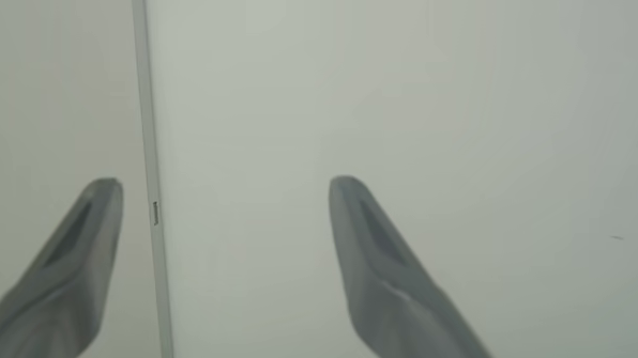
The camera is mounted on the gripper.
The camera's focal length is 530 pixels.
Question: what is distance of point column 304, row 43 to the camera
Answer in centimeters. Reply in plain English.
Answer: Its depth is about 67.3cm.

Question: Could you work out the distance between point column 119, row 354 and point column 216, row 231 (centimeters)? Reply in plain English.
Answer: ~24.2cm

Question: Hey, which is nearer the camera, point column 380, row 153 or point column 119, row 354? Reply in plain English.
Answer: Point column 380, row 153 is the nearer one.

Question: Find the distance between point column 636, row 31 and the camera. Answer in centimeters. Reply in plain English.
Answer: Around 54.0cm.

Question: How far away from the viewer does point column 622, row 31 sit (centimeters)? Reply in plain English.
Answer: Roughly 54.5cm from the viewpoint.

